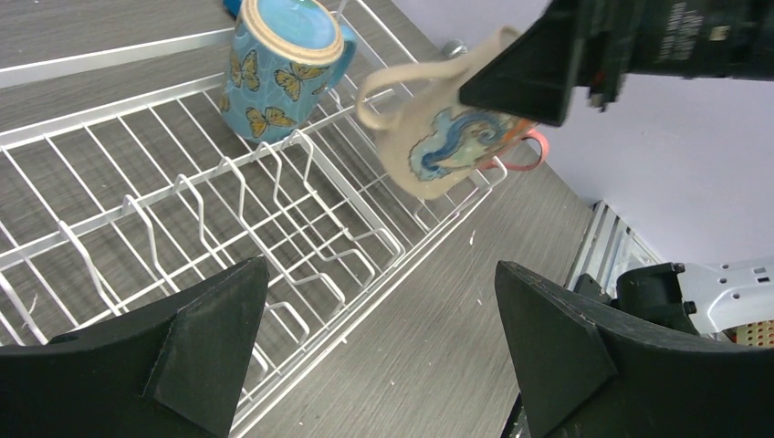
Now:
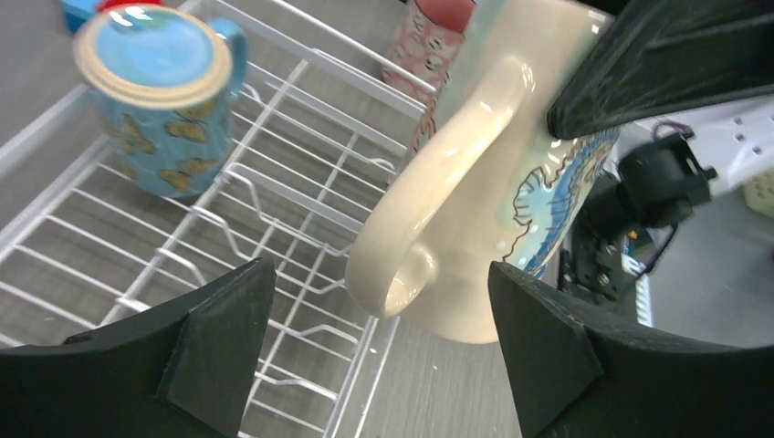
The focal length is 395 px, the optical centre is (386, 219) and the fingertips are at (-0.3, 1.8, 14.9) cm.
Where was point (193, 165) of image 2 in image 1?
[276, 116]
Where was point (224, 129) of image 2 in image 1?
[314, 100]
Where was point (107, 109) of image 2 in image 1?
[243, 44]
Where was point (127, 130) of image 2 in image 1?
[247, 65]
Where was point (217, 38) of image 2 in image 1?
[340, 33]
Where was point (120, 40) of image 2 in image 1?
[276, 4]
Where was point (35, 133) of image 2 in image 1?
[183, 42]
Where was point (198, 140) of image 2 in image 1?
[291, 97]
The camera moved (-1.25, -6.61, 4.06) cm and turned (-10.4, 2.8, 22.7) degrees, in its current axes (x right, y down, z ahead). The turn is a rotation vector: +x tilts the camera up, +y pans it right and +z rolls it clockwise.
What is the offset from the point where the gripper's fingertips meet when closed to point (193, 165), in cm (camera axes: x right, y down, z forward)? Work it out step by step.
Match in image 1: (276, 116)
Lens distortion: small
Corrected for the turn = (276, 116) rotated by (10.4, -2.8, -22.7) degrees = (200, 94)
Shift in y = 94 − 165 = -71 px
Pixels from centre = 94 − 219 = -125 px
Depth = (focal length × move down − pixels from centre × move ahead) ÷ shift = (395 × (-6.61) − (-125) × 4.06) ÷ (-71) = (-2610.95 − (-507.5)) ÷ (-71) = -2103.45 ÷ (-71) = 29.6 cm
Right of the camera = (x − centre x) × depth ÷ focal length = (193 − 386) × 29.6 ÷ 395 = -14.5 cm
Down from the camera = (y − centre y) × depth ÷ focal length = (165 − 219) × 29.6 ÷ 395 = -4.0 cm
Offset = (right, down, depth) − fingertips = (-14.5, -4.0, 29.6) − (-0.3, 1.8, 14.9) = (-14.2, -5.8, 14.7) cm
Would closing now pinch that exact spot? no
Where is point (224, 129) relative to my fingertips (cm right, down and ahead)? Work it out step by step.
Match in image 1: (314, 100)
Lens distortion: small
Corrected for the turn = (314, 100) rotated by (10.4, -2.8, -22.7) degrees = (230, 62)
Shift in y = 62 − 129 = -67 px
Pixels from centre = 62 − 219 = -157 px
Depth = (focal length × move down − pixels from centre × move ahead) ÷ shift = (395 × (-6.61) − (-157) × 4.06) ÷ (-67) = (-2610.95 − (-637.42)) ÷ (-67) = -1973.53 ÷ (-67) = 29.5 cm
Right of the camera = (x − centre x) × depth ÷ focal length = (224 − 386) × 29.5 ÷ 395 = -12.1 cm
Down from the camera = (y − centre y) × depth ÷ focal length = (129 − 219) × 29.5 ÷ 395 = -6.7 cm
Offset = (right, down, depth) − fingertips = (-12.1, -6.7, 29.5) − (-0.3, 1.8, 14.9) = (-11.8, -8.5, 14.6) cm
Would closing now pinch that exact spot? no
